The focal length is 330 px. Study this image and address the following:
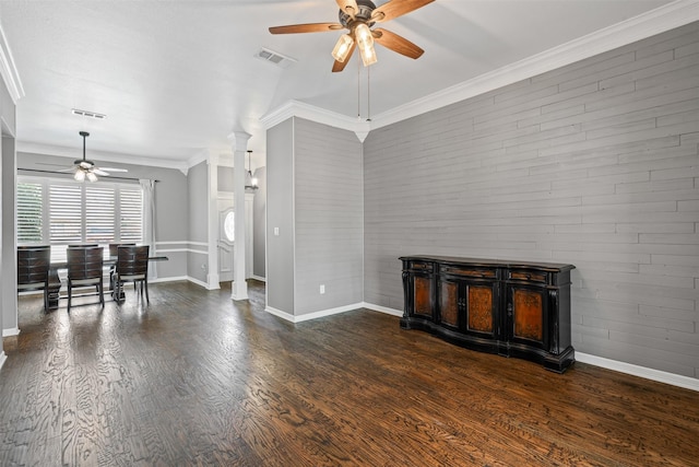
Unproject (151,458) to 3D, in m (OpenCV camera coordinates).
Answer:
(-1.12, 1.27, 1.85)

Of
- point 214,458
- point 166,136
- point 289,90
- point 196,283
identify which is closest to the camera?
point 214,458

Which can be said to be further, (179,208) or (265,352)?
(179,208)

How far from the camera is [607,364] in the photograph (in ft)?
9.89

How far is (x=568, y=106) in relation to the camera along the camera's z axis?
128 inches

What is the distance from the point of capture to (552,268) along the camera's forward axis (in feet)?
9.72

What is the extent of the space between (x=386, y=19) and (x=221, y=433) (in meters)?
2.92

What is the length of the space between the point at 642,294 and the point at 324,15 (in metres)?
3.60

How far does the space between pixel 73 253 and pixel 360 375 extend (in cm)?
518

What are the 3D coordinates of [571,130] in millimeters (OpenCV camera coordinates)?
(2193, -1013, 3240)

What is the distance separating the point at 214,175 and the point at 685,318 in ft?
25.3

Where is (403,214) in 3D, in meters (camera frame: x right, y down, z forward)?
(0.79, -0.27, 4.81)

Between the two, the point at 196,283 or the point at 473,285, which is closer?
the point at 473,285

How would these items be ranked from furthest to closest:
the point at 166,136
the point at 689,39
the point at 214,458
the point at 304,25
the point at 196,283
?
the point at 196,283, the point at 166,136, the point at 689,39, the point at 304,25, the point at 214,458

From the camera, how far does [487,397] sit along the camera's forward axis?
8.25 feet

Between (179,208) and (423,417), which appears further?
(179,208)

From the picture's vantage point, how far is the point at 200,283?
778 cm

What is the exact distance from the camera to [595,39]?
9.91 ft

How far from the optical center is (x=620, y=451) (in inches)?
74.5

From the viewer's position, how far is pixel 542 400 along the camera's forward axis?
246cm

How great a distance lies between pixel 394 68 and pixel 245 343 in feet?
11.5

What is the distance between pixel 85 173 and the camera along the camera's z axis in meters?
5.77

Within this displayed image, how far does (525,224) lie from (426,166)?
1.52 metres
